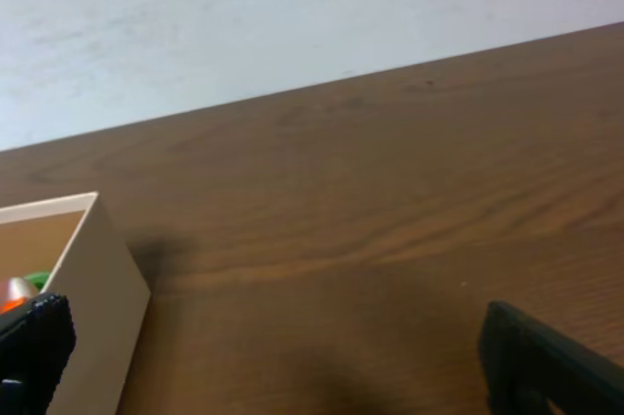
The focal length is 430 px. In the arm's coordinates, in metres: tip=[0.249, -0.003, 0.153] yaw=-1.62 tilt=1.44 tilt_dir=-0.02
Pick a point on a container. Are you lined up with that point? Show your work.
Container: at (103, 302)
Spot straight below the gripper: below the picture
Gap right in the picture ≈ -0.135 m
Gap up in the picture ≈ 0.123 m
Picture right, in the arm's axes = (cos(yaw), sin(yaw)) = (cos(-1.62), sin(-1.62)) = (-0.049, -0.999)
Picture up, in the arm's axes = (-sin(yaw), cos(yaw)) = (0.999, -0.049)
Move = gap right × picture right + gap up × picture up = -0.135 × (-0.049, -0.999) + 0.123 × (0.999, -0.049) = (0.129, 0.129) m
New position = tip + move = (0.249, -0.003) + (0.129, 0.129) = (0.378, 0.126) m
Distance to move = √(0.129² + 0.129²) = 0.182 m
Lined up (within 0.02 m)? 0.182 ≥ 0.02, so no
